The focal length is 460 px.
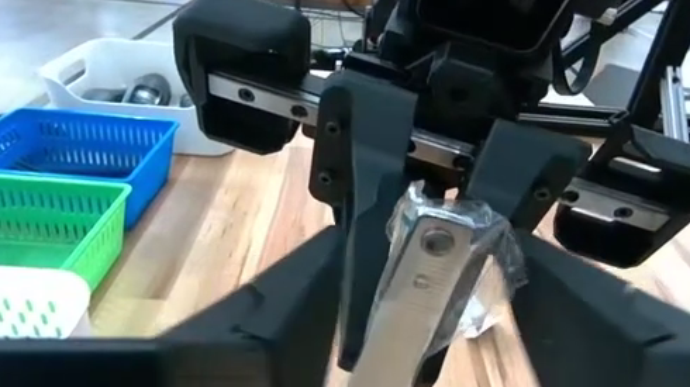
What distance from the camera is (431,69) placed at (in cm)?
15.6

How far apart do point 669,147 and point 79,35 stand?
3.954 meters

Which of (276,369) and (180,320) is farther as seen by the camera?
(180,320)

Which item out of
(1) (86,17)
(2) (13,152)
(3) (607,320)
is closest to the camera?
(3) (607,320)

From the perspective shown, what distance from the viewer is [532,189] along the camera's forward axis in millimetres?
137

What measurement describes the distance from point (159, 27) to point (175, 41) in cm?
380.8

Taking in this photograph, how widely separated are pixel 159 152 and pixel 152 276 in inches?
4.64

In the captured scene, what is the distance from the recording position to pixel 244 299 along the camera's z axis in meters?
0.073

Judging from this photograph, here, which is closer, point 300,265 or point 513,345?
point 300,265

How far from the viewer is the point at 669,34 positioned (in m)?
0.544

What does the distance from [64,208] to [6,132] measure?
13.0 cm

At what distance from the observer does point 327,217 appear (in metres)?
0.437

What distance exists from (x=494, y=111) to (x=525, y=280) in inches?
3.24

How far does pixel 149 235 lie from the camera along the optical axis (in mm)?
401

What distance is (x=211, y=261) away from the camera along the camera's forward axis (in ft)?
1.242

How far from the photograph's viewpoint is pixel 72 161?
47.7cm

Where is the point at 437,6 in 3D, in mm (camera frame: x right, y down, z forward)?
(31, -63, 148)

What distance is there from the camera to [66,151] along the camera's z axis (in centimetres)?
47.3

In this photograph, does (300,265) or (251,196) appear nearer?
(300,265)

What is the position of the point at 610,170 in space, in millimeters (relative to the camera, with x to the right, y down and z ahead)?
(97, -8, 158)

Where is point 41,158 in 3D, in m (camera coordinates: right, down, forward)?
(-0.299, -0.035, 0.472)

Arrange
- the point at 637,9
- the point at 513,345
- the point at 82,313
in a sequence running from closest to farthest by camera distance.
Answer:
the point at 82,313 → the point at 513,345 → the point at 637,9

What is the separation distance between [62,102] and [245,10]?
0.407m
